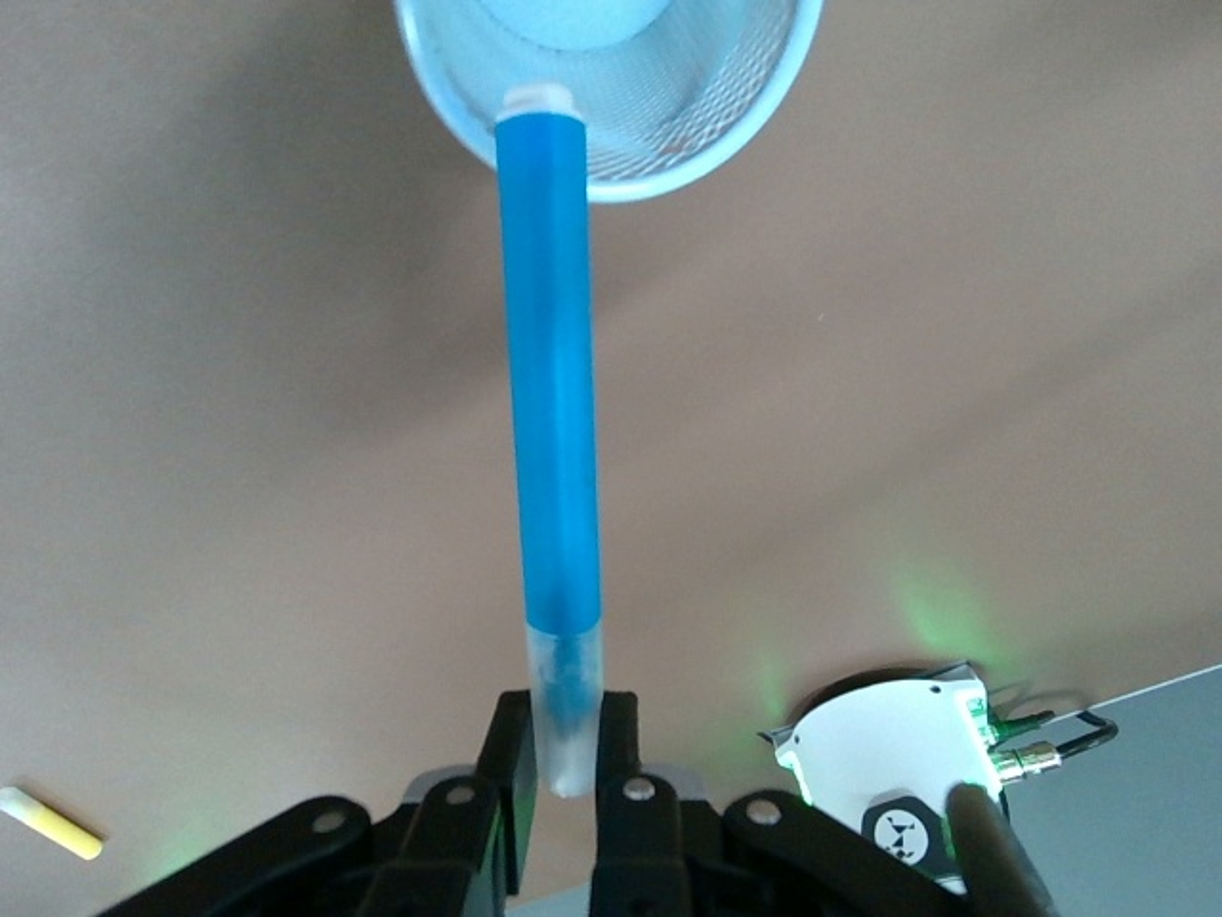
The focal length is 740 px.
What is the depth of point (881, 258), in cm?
32.0
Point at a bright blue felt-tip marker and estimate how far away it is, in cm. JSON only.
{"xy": [541, 132], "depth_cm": 11.0}
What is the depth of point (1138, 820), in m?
0.753
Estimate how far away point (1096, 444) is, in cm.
42.6
